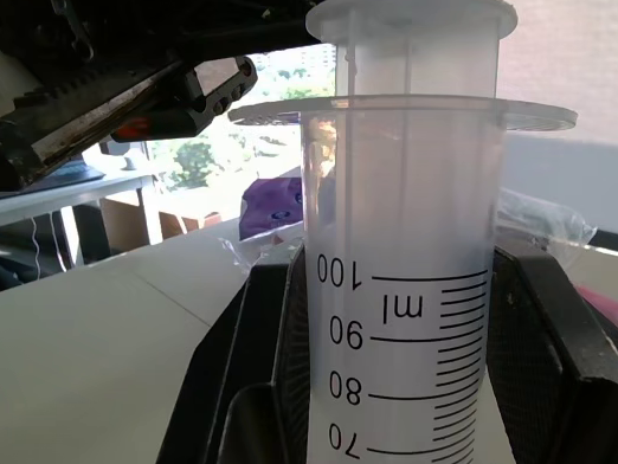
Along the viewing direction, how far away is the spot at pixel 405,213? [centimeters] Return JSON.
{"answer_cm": 7.1}
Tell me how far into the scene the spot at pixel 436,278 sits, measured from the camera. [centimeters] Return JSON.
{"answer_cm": 7.2}
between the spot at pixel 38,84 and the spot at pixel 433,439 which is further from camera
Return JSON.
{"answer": "spot at pixel 38,84"}
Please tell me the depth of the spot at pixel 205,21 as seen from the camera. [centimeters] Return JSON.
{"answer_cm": 9.6}
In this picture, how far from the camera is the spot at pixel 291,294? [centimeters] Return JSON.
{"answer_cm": 7.5}
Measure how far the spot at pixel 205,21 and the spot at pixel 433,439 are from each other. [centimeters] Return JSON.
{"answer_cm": 9.1}
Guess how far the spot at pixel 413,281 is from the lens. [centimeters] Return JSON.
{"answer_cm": 7.2}
